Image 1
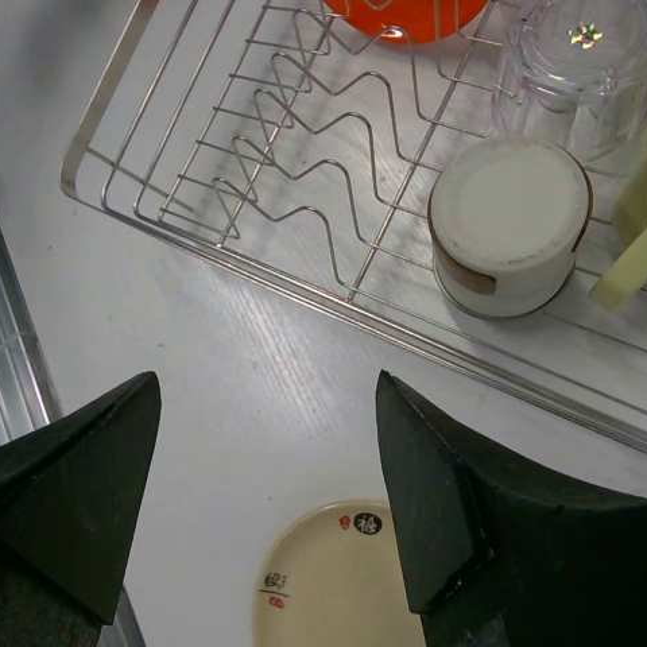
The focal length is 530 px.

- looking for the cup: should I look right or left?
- right
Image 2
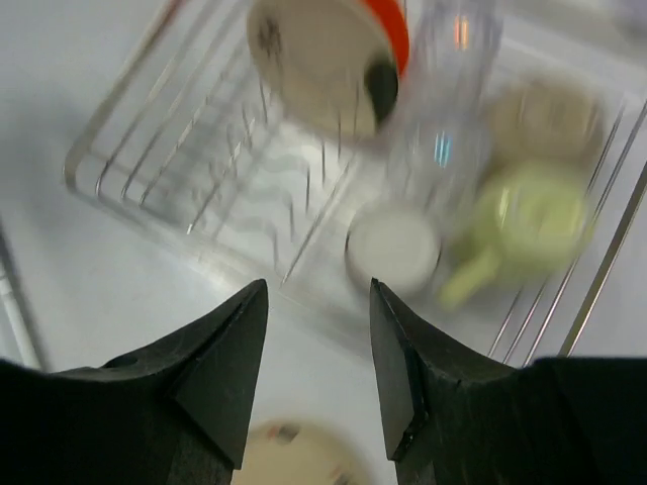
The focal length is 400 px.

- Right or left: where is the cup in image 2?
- right
